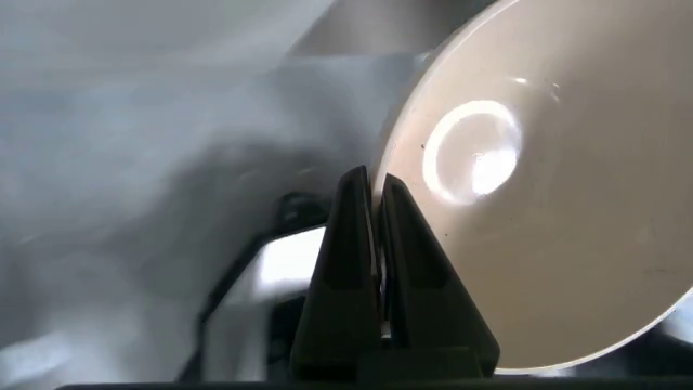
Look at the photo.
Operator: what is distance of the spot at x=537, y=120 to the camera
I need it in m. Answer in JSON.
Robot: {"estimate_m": 0.175}
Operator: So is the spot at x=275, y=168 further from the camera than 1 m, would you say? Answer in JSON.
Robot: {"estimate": false}
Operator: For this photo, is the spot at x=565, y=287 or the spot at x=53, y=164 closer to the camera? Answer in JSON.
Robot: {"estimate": "spot at x=565, y=287"}
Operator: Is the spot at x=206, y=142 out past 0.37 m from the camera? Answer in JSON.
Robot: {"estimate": true}
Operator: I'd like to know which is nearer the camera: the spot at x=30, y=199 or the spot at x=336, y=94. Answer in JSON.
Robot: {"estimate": "spot at x=30, y=199"}
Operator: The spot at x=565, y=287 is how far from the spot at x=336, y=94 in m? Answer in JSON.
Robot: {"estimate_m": 0.633}
